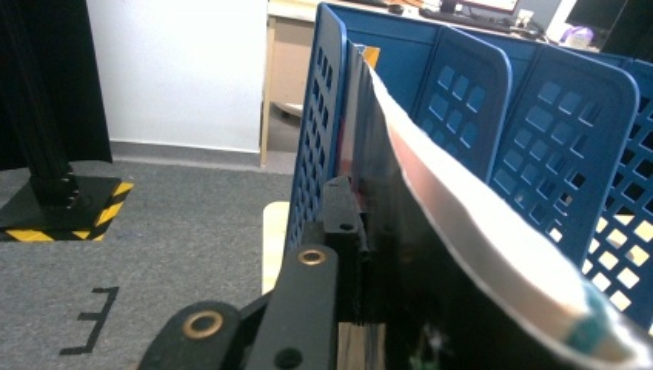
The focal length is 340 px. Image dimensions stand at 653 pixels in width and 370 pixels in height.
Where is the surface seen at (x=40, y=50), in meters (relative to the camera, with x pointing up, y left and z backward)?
(0.411, 0.873, -1.010)

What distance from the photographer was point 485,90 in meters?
0.17

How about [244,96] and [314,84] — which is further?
[244,96]

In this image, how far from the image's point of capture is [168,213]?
4.109 feet

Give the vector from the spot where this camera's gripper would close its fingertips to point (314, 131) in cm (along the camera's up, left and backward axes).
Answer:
(3.9, 1.7, -8.5)

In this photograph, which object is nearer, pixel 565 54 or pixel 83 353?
pixel 565 54

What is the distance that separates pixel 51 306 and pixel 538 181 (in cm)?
115.7

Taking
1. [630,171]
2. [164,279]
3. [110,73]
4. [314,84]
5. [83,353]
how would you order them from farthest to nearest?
[110,73] → [164,279] → [83,353] → [630,171] → [314,84]

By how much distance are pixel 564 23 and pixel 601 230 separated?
89.03 inches

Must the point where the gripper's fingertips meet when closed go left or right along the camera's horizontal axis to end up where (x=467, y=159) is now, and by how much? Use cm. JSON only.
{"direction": "right", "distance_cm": 6.9}

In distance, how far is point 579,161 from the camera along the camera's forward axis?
0.21 metres

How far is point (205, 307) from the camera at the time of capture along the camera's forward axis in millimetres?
61

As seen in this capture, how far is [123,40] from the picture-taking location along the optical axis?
1.23 meters

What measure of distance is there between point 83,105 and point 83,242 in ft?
1.52

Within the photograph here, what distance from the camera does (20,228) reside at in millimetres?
1072

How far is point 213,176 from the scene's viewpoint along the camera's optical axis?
1491 mm

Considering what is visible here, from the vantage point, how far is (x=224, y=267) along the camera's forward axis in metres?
1.10

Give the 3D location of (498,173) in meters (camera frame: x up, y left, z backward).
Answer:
(0.010, -0.142, -0.276)

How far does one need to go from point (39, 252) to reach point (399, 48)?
1267 mm

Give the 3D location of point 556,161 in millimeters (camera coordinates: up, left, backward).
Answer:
(16, -155, -224)

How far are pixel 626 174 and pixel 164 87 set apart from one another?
1.47 meters

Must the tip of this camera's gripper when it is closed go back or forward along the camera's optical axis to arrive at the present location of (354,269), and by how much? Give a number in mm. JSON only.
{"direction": "back", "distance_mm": 28}

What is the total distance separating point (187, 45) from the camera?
126.9 cm

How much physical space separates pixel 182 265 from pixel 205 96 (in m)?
0.71

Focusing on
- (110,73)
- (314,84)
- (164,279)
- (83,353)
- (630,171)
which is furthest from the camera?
(110,73)

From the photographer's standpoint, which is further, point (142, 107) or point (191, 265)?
point (142, 107)

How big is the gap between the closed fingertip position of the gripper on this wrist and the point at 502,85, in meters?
0.11
